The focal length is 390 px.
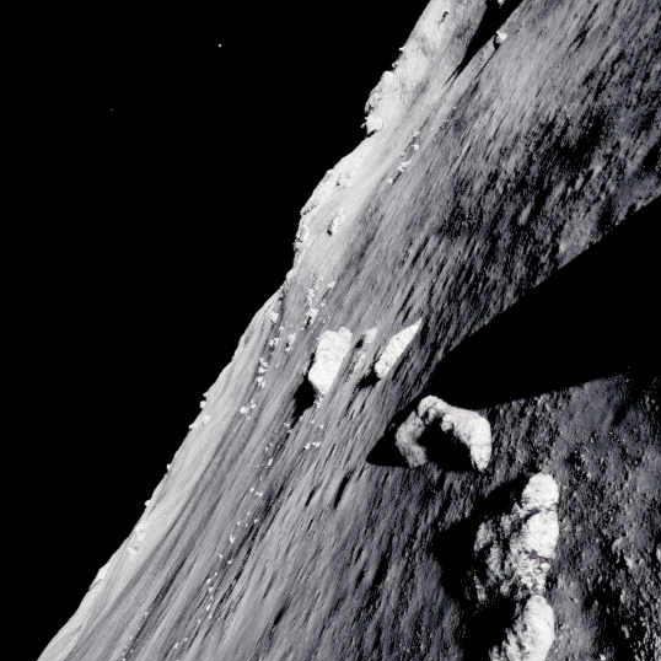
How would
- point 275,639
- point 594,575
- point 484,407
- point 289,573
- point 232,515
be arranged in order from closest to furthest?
point 594,575, point 484,407, point 275,639, point 289,573, point 232,515

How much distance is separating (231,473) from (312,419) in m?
24.8

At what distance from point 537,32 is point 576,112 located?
26947mm

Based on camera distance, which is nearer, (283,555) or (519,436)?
(519,436)

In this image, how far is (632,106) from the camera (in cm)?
1162

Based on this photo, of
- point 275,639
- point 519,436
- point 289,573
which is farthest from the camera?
point 289,573

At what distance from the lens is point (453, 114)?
5267cm

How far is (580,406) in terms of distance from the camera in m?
6.63

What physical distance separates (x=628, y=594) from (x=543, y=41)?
1502 inches

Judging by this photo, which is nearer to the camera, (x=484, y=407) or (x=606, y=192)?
(x=484, y=407)

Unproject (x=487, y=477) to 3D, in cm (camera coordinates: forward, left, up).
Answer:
(767, -305, -288)

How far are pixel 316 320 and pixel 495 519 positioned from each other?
5581 cm

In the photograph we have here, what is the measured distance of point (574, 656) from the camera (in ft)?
14.6

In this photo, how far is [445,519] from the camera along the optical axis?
8078 mm

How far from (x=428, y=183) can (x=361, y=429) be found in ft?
101

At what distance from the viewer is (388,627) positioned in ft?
25.3

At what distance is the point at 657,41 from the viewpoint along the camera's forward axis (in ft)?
42.1

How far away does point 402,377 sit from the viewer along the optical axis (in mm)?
15840

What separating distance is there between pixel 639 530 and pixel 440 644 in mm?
3727

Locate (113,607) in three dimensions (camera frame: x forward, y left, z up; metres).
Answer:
(69.40, 40.89, -52.28)

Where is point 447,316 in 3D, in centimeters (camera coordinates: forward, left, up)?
(1526, -444, 49)

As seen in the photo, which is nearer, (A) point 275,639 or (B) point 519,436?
(B) point 519,436

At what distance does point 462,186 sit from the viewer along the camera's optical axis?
89.1 feet
